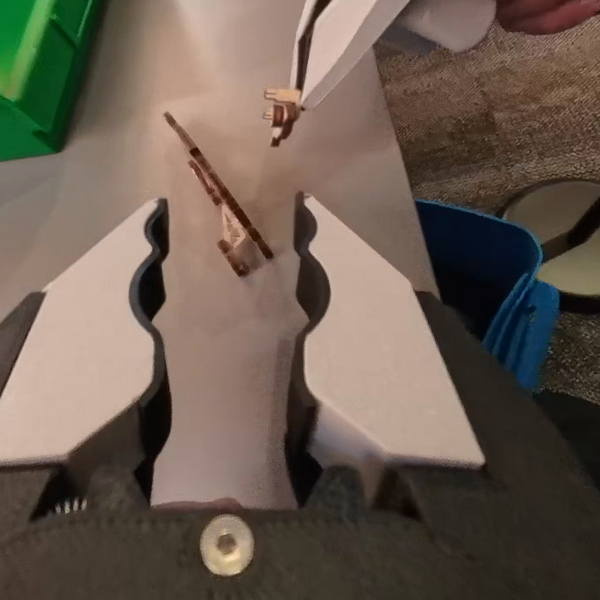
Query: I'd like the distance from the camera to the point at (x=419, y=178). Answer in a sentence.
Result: From the viewpoint of this photo, the point at (x=419, y=178) is 91.8 cm away.
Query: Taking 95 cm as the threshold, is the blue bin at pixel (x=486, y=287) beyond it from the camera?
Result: No.
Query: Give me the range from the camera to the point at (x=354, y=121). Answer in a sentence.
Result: Along the camera's viewing axis, the point at (x=354, y=121) is 20.1 cm out.
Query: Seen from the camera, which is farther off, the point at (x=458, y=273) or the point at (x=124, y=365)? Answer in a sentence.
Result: Between the point at (x=458, y=273) and the point at (x=124, y=365), the greater distance from the camera belongs to the point at (x=458, y=273).
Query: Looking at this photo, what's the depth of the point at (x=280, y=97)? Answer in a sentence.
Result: The camera's distance to the point at (x=280, y=97) comes out to 14.7 cm.
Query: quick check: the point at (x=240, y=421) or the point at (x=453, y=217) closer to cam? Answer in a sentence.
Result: Of the point at (x=240, y=421) and the point at (x=453, y=217), the one in front from the camera's view is the point at (x=240, y=421).
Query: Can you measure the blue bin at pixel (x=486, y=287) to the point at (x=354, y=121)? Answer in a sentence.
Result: The segment joining the blue bin at pixel (x=486, y=287) and the point at (x=354, y=121) has a length of 54.9 cm.
